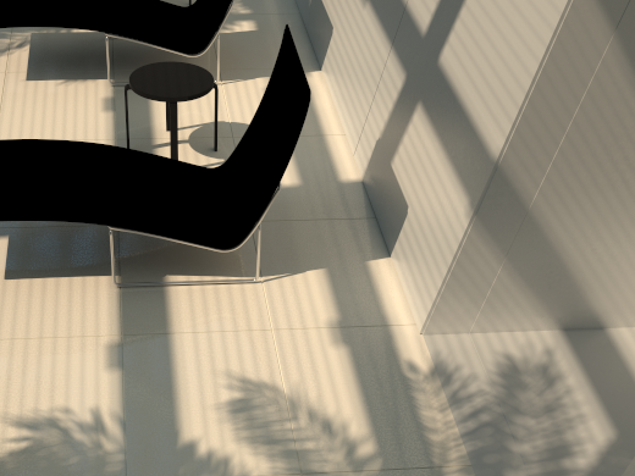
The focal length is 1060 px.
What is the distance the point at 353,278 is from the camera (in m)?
6.33

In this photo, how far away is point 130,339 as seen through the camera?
5.68m

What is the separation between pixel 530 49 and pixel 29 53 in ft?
15.7

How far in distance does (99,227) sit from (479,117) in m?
2.40

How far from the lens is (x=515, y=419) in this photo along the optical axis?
5.36m

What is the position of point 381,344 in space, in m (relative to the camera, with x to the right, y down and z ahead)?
(0.35, 0.58, 5.80)

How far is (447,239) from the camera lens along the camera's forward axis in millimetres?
5780

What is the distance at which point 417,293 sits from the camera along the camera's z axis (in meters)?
6.04

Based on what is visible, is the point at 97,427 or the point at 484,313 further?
the point at 484,313

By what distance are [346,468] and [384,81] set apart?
3.10 m

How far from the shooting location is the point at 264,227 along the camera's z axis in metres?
6.74

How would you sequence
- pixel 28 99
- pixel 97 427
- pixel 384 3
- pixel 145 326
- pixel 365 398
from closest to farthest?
pixel 97 427 < pixel 365 398 < pixel 145 326 < pixel 384 3 < pixel 28 99

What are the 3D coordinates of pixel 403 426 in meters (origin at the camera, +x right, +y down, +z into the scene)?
(0.43, 0.93, 5.24)

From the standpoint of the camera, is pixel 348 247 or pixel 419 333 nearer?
pixel 419 333

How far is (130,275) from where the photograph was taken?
6.19m

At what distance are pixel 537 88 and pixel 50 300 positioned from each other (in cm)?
279

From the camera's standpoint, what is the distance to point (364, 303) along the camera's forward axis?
6124mm

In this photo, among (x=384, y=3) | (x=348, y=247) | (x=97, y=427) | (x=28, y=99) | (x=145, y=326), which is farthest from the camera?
(x=28, y=99)

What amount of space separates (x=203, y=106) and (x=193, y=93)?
1041 mm

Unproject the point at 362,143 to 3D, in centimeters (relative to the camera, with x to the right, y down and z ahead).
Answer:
(29, -62, 747)

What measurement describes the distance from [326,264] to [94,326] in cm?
147

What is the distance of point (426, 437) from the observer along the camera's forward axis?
5.19 metres
